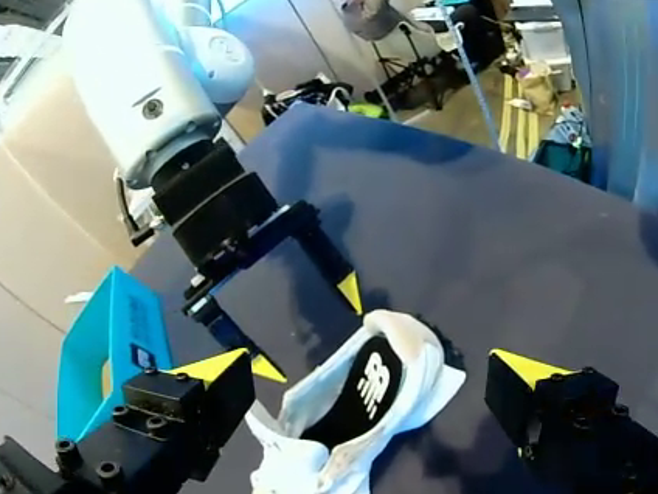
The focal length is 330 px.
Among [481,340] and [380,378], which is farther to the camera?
[481,340]

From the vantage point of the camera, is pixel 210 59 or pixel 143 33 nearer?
pixel 143 33

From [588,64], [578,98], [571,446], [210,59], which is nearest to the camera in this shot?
[571,446]

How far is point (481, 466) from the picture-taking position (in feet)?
0.751

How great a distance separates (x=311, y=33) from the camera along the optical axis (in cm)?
181.3

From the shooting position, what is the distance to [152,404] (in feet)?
0.236

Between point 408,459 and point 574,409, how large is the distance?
0.278 meters

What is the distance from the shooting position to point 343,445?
203mm

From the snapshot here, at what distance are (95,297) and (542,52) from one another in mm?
2202

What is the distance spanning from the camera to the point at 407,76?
2109mm

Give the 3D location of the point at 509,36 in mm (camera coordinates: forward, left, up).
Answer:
(1856, -1343, 1625)

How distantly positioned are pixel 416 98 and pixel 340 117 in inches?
63.19

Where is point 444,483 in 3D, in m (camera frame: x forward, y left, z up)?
(0.237, -0.100, -0.226)

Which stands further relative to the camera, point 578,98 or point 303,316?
point 578,98

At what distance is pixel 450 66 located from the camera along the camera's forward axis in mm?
1925

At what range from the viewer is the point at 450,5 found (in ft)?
5.372

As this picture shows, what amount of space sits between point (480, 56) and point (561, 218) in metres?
2.226

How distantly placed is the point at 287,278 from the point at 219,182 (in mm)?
314

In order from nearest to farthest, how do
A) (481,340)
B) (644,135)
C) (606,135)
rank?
(481,340) → (644,135) → (606,135)

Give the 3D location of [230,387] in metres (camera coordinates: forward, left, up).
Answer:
(0.098, 0.034, -0.046)

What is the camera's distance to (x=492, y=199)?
0.396 meters

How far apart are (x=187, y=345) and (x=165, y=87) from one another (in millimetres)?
487

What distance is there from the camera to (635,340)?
0.663 ft
